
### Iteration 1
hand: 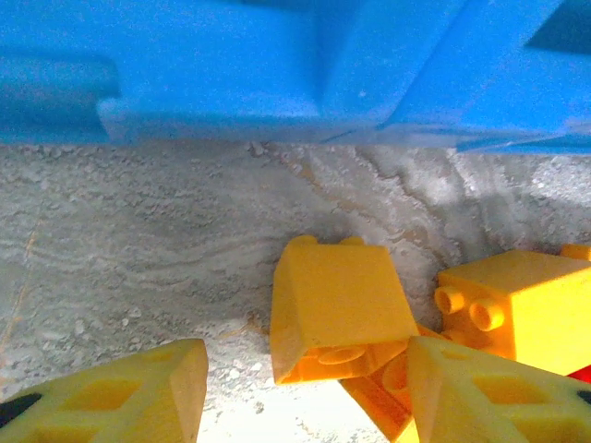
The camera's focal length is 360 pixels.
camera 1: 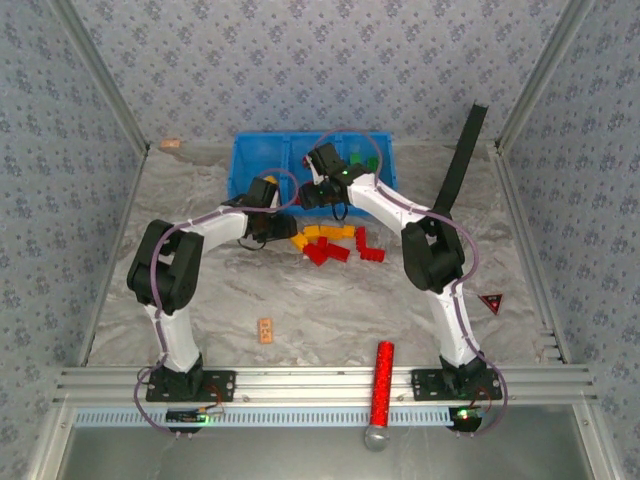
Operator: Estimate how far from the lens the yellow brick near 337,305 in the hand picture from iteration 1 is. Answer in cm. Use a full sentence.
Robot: The yellow brick near 337,305 in the hand picture from iteration 1 appears at a camera distance of 9.0 cm.

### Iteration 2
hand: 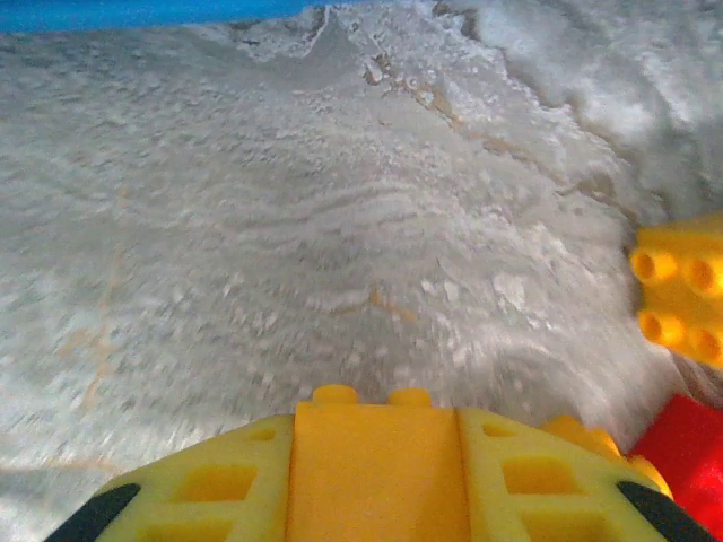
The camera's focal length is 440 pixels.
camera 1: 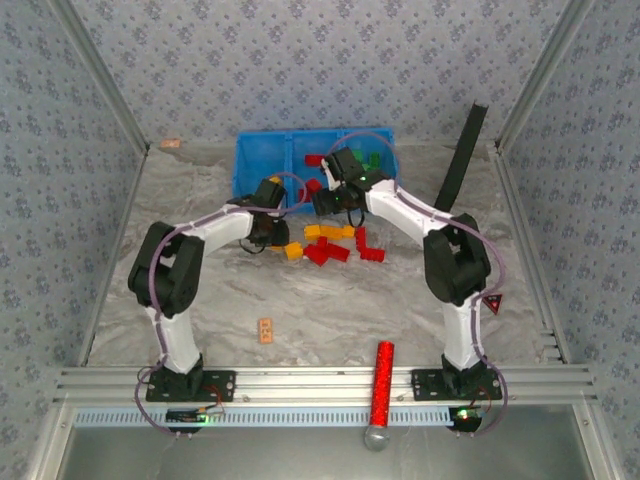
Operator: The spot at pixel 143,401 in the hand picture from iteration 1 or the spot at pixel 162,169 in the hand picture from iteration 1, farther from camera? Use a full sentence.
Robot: Comparing the spot at pixel 143,401 in the hand picture from iteration 1 with the spot at pixel 162,169 in the hand picture from iteration 1, the object at greater depth is the spot at pixel 162,169 in the hand picture from iteration 1.
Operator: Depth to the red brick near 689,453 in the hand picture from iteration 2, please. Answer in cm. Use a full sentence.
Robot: The red brick near 689,453 in the hand picture from iteration 2 lies at roughly 11.0 cm from the camera.
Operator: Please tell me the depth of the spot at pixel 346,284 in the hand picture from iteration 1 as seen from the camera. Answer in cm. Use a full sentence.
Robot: Measured from the camera, the spot at pixel 346,284 in the hand picture from iteration 1 is 9.6 cm away.
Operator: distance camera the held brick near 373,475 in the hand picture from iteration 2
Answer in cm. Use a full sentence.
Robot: In camera coordinates, the held brick near 373,475 in the hand picture from iteration 2 has a depth of 7.6 cm.
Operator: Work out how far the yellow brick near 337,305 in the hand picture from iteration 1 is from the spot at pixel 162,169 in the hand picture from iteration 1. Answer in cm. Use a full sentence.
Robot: Between the yellow brick near 337,305 in the hand picture from iteration 1 and the spot at pixel 162,169 in the hand picture from iteration 1, the distance is 5.9 cm.
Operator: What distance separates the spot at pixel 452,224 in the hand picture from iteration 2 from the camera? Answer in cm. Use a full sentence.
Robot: The spot at pixel 452,224 in the hand picture from iteration 2 sits 10.9 cm from the camera.
